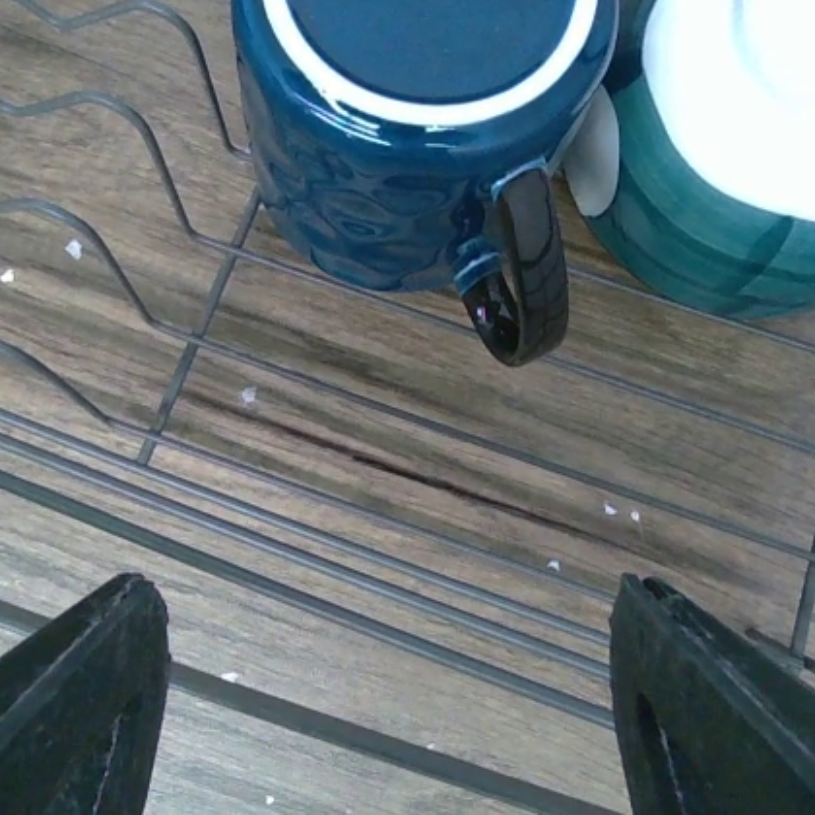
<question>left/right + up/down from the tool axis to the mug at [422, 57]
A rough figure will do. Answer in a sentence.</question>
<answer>In its own frame, the gripper should go toward the mug at [422, 57] by 1 centimetre to the right and 6 centimetres up.</answer>
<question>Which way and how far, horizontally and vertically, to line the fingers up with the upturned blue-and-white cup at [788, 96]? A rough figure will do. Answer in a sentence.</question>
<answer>Aligning the claw with the upturned blue-and-white cup at [788, 96] in the gripper's frame takes 9 centimetres to the right and 5 centimetres up.</answer>
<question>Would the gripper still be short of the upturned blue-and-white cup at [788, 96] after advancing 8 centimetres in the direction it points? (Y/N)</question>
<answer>Y</answer>
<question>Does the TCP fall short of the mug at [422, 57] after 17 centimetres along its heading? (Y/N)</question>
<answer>N</answer>
